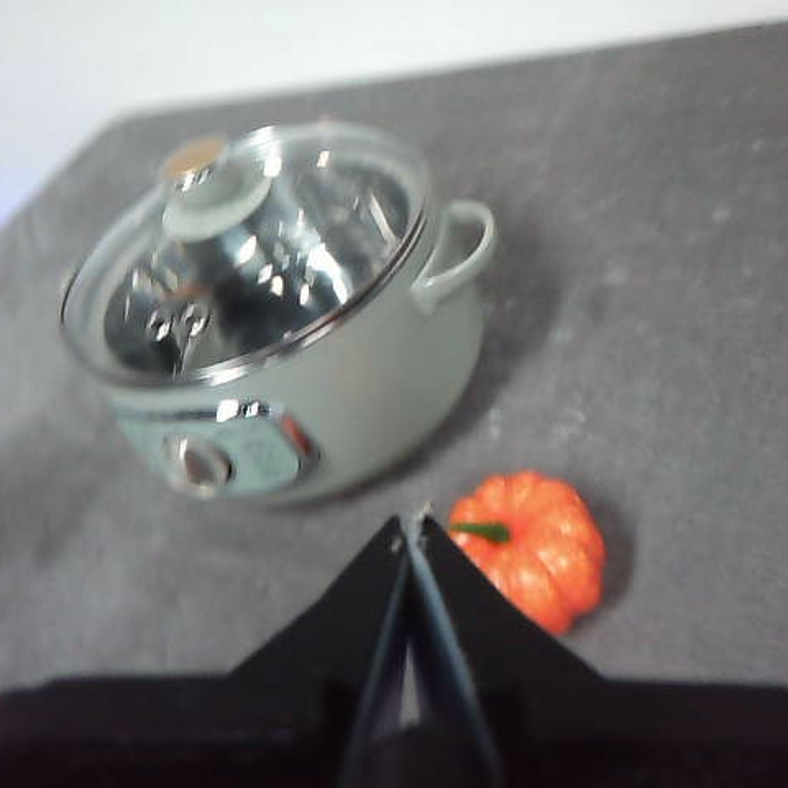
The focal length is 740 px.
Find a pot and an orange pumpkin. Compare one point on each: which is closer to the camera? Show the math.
Pot: at (271, 320), depth ≈ 57.0 cm
Orange pumpkin: at (526, 529), depth ≈ 35.8 cm
Depths: 35.8 < 57.0
Closer: orange pumpkin
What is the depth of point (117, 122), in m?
1.068
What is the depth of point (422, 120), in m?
0.766
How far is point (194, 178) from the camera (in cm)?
40.2
